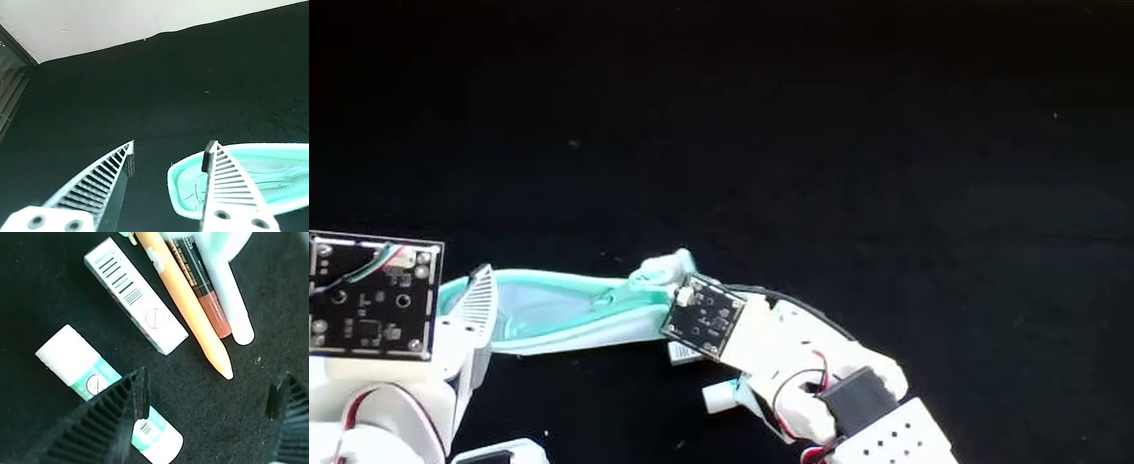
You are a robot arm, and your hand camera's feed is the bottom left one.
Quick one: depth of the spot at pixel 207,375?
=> Looking through the camera, the spot at pixel 207,375 is about 189 millimetres away.
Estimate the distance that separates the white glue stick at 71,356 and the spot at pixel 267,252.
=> The distance from the white glue stick at 71,356 to the spot at pixel 267,252 is 133 millimetres.
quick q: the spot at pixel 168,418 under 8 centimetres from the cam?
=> no
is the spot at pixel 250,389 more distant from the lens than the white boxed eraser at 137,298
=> yes
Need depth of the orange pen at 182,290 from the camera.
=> The range from the camera to the orange pen at 182,290 is 170 millimetres.
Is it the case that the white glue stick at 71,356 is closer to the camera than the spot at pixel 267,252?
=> yes
